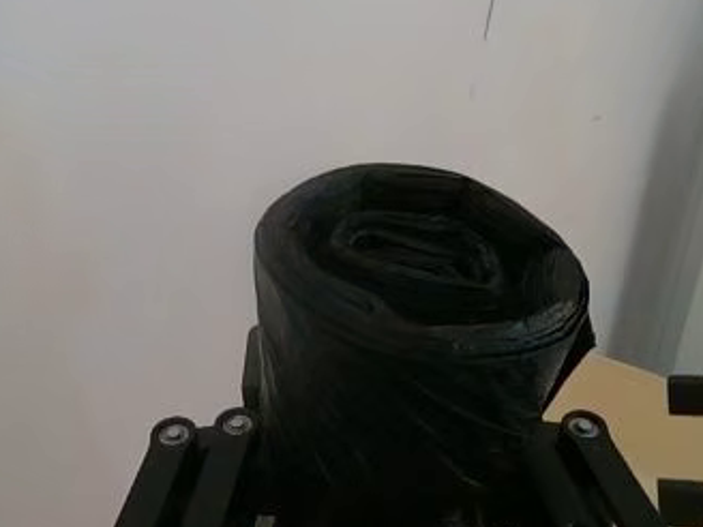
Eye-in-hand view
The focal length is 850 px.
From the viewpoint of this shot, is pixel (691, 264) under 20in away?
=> No
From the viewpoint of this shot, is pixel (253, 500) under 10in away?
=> Yes
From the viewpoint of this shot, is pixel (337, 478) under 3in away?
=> No
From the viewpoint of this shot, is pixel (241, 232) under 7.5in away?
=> No
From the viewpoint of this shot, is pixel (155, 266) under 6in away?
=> No
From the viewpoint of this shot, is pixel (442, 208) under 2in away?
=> No
